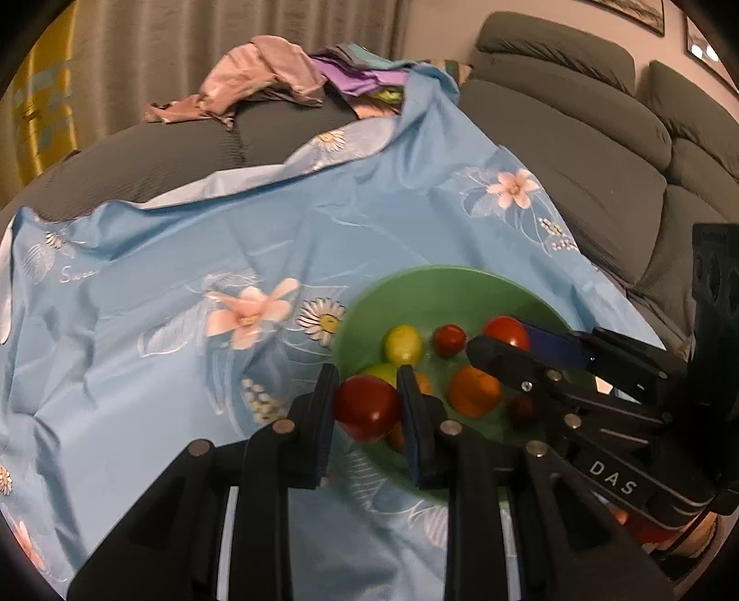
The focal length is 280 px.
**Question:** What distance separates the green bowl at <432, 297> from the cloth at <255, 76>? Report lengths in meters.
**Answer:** 0.515 meters

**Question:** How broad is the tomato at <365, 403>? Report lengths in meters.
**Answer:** 0.026 meters

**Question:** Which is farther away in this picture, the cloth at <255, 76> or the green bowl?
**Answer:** The cloth

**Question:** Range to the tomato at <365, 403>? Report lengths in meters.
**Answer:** 0.098 meters

